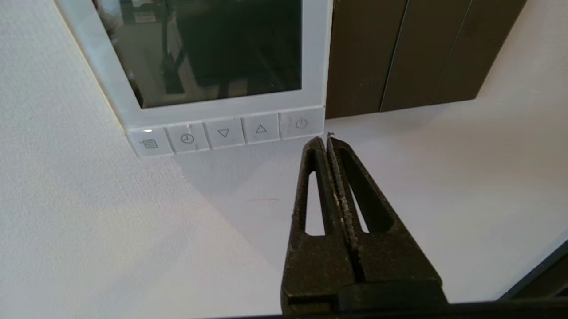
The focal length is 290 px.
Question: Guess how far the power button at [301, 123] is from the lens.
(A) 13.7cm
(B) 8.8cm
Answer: A

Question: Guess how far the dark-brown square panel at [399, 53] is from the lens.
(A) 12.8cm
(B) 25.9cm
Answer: A

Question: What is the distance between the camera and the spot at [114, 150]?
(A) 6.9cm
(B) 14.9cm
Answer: B

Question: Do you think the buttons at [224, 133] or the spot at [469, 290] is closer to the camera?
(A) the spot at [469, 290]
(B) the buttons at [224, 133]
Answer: B

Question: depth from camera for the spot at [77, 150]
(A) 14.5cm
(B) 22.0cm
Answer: A

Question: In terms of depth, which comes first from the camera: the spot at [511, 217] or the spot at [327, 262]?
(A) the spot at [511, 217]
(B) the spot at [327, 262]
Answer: B

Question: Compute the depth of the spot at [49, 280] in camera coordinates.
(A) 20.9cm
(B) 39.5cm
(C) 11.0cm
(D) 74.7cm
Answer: A

